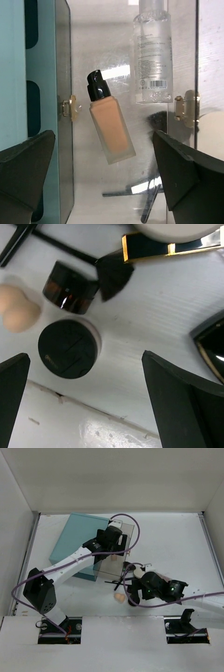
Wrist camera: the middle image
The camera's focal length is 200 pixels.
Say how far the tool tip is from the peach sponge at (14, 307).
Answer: 98 millimeters from the fingertips.
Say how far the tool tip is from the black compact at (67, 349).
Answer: 50 millimeters from the fingertips.
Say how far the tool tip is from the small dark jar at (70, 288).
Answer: 59 millimeters from the fingertips.
